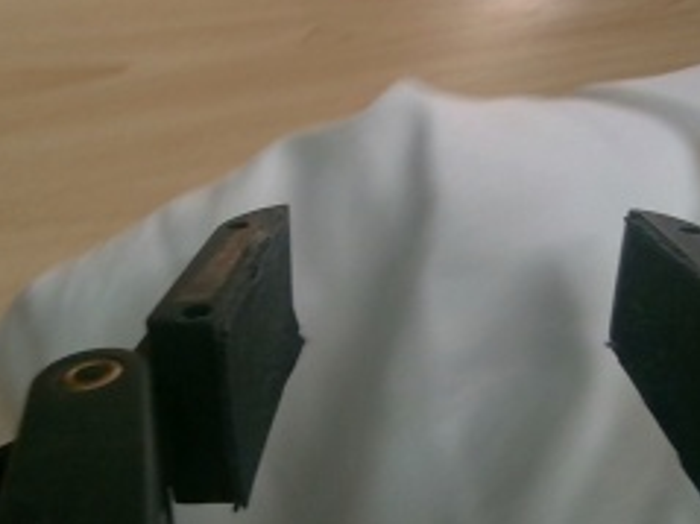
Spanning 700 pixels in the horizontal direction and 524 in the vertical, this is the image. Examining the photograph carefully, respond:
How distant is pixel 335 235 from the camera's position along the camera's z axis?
0.616ft

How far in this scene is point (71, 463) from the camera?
2.29 inches

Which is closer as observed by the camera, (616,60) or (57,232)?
(57,232)

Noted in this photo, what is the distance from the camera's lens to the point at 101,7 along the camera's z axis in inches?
9.10

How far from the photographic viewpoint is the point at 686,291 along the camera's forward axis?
0.082 meters

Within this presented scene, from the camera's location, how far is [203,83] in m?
0.218

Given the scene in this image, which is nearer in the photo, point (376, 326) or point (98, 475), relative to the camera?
point (98, 475)

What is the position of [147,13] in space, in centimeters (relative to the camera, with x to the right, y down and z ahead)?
(-7.3, -9.1, 23.3)

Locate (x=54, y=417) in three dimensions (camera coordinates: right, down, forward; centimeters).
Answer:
(-2.8, 1.5, 6.4)

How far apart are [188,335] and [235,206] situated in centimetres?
12.0

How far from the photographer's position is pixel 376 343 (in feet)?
0.555

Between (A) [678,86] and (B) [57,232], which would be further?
(A) [678,86]

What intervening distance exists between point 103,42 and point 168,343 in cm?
18.3

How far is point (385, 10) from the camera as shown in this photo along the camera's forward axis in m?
0.257

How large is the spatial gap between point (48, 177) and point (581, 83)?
0.199m

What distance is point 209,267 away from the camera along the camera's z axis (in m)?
0.086

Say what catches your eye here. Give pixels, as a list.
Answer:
- cloth (481, 223)

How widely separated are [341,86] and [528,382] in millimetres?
124
